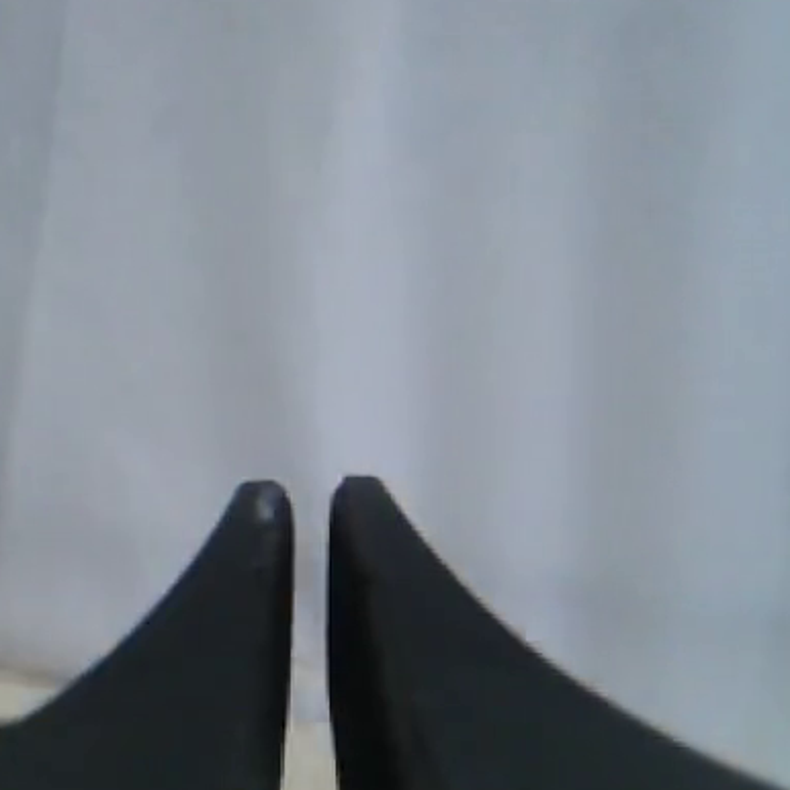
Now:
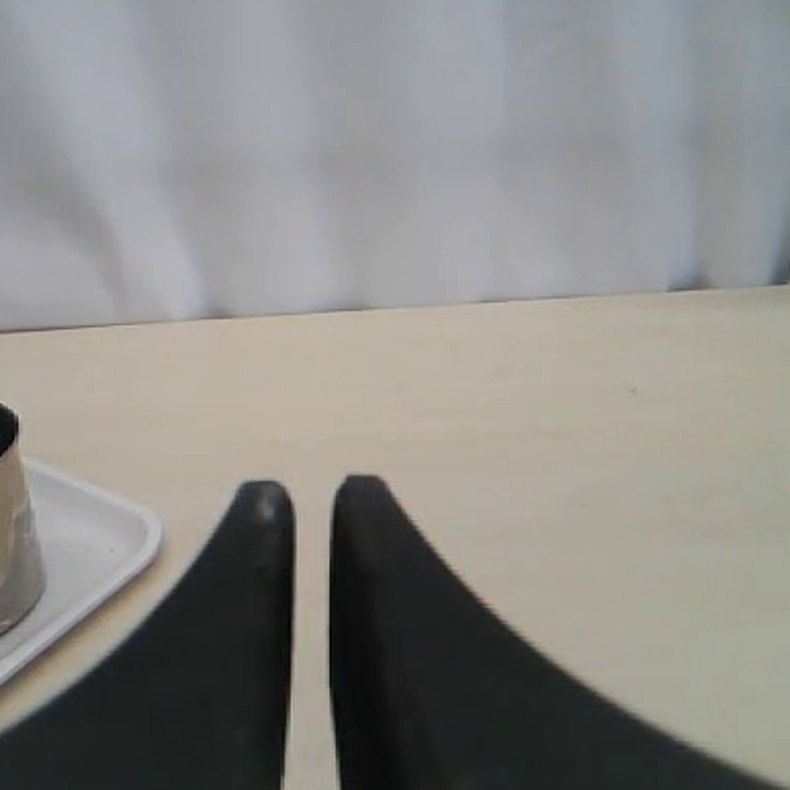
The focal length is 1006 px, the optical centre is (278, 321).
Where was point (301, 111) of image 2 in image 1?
[567, 530]
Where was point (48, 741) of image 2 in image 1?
on the gripper
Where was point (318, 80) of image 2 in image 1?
[588, 504]
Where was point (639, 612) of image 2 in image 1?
out of view
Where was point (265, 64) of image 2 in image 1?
[536, 479]
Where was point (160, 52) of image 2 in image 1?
[435, 451]
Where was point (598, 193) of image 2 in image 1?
out of view
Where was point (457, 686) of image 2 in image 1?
on the gripper
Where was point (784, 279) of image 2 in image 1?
out of view
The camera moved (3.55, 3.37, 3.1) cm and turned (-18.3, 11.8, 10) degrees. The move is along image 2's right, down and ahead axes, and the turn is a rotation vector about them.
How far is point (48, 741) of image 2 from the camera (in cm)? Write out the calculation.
In image 1: it moves with the camera, so can't triangulate
Estimated depth: about 6.2 cm
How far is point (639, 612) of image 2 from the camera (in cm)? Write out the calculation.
In image 1: out of view, so can't triangulate
Estimated depth: about 43.2 cm
